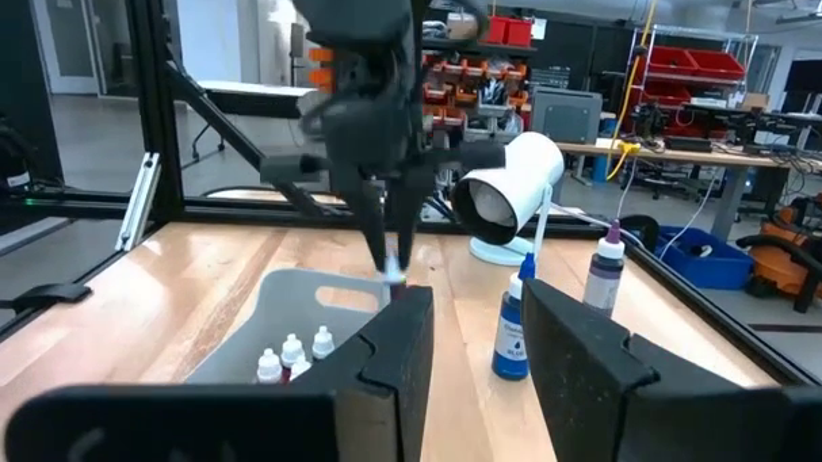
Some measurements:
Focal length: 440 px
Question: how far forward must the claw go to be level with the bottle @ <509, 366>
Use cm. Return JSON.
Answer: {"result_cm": 21.1}

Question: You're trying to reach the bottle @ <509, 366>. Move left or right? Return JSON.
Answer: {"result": "right"}

